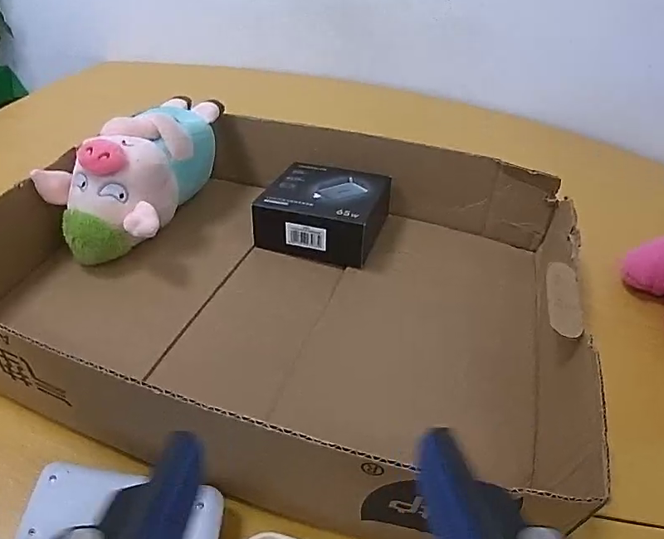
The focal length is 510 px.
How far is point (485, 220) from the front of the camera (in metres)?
0.486

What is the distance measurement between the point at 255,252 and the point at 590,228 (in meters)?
0.396

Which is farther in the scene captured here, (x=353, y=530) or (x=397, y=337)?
(x=397, y=337)

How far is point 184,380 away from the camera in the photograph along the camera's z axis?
317mm

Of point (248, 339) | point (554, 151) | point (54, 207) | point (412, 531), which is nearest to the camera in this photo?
point (412, 531)

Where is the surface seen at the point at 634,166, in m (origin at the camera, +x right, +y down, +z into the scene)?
(0.529, -0.189, 0.770)

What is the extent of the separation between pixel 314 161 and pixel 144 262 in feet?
0.654

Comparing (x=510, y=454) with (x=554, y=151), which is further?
(x=554, y=151)

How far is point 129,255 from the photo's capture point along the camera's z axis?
0.420 metres

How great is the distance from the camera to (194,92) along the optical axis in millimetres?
830

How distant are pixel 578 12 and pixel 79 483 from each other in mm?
952

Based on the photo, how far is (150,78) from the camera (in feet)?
3.003

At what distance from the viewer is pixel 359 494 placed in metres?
0.213

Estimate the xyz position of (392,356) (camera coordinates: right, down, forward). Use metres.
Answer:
(0.042, 0.061, 0.351)

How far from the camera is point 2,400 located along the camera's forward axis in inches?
11.44

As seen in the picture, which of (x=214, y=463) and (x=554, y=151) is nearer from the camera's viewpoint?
(x=214, y=463)

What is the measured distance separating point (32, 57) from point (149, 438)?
1.274m

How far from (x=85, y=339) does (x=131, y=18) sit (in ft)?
3.037

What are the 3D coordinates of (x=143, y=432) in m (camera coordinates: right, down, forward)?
(-0.097, 0.083, 0.241)

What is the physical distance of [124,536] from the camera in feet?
0.236

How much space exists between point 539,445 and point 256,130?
1.299 feet

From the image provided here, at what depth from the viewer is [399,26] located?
33.73 inches

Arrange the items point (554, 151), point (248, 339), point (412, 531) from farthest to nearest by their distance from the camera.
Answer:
point (554, 151)
point (248, 339)
point (412, 531)
